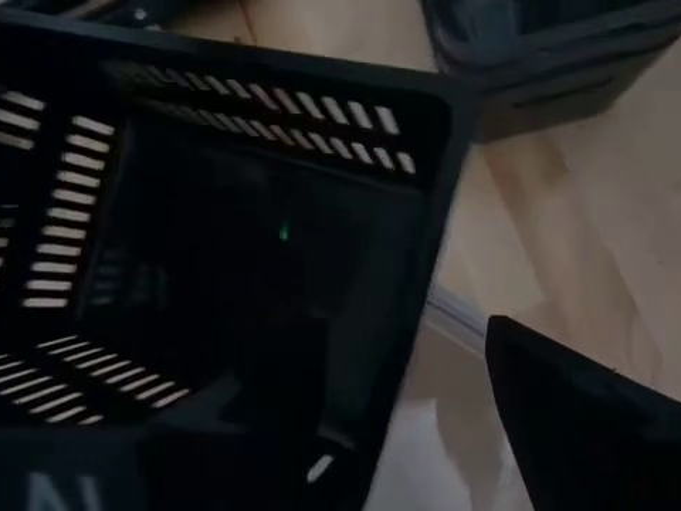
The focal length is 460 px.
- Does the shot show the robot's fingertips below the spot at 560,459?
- no
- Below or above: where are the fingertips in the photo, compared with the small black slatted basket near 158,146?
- below
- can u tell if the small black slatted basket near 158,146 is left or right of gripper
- left
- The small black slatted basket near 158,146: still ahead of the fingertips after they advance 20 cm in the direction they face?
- no
